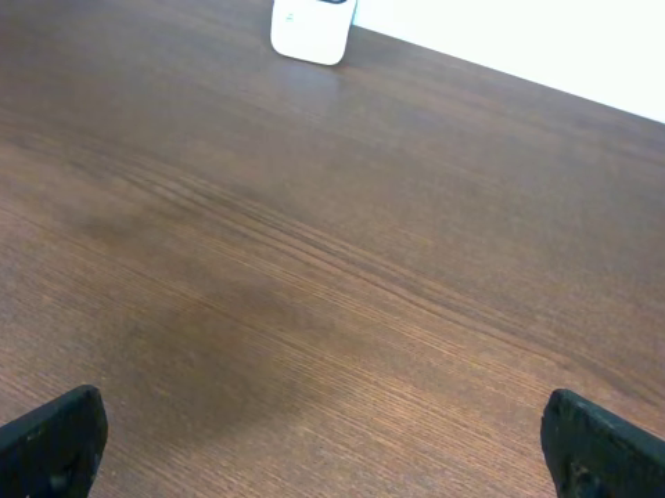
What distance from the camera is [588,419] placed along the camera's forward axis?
81 millimetres

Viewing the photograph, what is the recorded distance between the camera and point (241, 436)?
0.260 m

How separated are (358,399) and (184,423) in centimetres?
10.6

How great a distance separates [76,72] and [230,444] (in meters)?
0.428

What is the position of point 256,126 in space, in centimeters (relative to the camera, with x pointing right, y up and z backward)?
(-7.7, 12.4, -45.4)

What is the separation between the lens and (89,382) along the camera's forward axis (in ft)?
0.877

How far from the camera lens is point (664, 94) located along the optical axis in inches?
22.08

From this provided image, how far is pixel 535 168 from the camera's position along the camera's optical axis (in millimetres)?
475

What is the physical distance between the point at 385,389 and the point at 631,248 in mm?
284

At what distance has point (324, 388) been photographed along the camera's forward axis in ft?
0.942

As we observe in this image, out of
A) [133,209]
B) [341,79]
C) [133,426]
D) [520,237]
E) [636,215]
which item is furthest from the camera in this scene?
[341,79]

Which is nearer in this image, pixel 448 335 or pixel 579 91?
pixel 448 335

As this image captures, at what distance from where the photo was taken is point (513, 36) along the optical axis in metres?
0.579

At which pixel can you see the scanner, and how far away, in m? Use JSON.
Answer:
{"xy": [313, 25], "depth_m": 0.520}

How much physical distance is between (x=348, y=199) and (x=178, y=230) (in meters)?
0.148

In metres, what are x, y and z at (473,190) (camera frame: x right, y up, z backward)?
(0.135, 0.057, -0.436)

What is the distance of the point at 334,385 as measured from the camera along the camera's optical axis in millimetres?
289

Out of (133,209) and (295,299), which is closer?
(295,299)
